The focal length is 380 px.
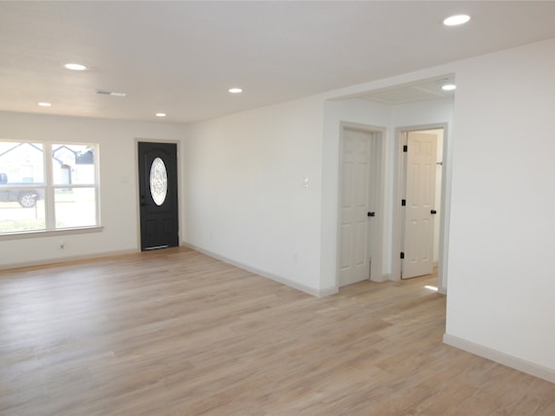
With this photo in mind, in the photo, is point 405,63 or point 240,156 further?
point 240,156

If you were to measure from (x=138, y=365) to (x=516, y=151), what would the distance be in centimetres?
341

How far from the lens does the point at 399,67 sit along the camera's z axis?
338 centimetres

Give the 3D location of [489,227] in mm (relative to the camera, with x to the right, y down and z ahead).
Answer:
(1724, 159, 3090)

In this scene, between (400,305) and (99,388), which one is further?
(400,305)

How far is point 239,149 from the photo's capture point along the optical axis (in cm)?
600

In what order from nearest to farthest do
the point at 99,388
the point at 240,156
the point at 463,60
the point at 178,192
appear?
the point at 99,388, the point at 463,60, the point at 240,156, the point at 178,192

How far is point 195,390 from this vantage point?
269 cm

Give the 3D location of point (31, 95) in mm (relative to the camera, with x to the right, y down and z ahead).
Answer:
(-3024, -1380, 4581)

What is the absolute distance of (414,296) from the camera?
4.79m

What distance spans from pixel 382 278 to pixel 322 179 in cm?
188

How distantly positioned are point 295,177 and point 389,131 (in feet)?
5.13

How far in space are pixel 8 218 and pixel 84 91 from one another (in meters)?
3.11

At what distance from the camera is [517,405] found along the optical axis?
2553mm

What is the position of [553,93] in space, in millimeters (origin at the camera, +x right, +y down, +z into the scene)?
(1968, -821, 2710)

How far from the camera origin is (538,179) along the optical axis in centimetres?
280

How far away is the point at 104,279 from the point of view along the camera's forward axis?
5417mm

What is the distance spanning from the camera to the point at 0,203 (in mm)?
5921

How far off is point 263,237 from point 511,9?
403 centimetres

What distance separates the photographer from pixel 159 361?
3.08m

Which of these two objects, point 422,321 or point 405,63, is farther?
point 422,321

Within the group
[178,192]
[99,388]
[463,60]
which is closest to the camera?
[99,388]

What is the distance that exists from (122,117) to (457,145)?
5.40m
